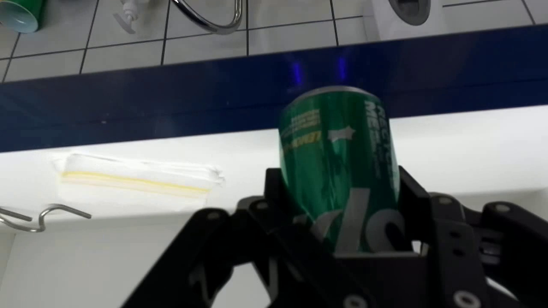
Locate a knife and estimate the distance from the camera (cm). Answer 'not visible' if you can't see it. not visible
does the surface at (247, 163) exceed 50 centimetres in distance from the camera no
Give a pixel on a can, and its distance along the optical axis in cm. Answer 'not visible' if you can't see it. (338, 145), 13.4 centimetres
